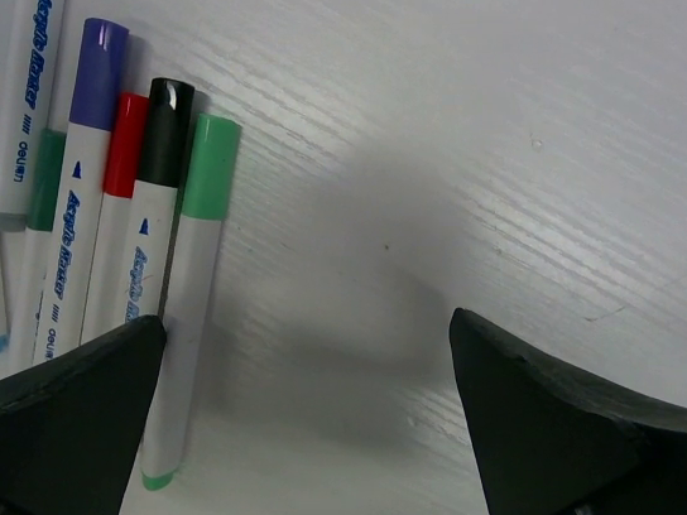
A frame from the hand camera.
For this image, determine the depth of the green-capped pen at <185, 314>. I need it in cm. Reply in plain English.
In this image, the depth of the green-capped pen at <185, 314> is roughly 15.4 cm.

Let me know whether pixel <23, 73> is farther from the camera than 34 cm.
no

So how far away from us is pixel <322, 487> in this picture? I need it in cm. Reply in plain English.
Pixel <322, 487> is at a depth of 16.6 cm.

